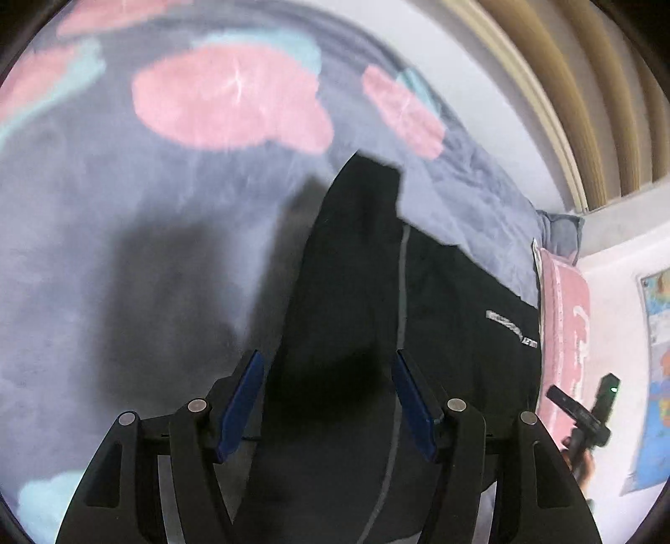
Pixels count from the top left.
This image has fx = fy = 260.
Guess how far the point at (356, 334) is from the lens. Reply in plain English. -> Its depth is about 14.6 centimetres.
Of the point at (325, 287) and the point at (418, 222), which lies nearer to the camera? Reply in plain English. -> That would be the point at (325, 287).
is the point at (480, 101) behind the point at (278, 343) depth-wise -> yes
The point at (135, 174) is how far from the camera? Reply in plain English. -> Around 14.2 centimetres.
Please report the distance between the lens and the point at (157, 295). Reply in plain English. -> It's 14.3 centimetres away.
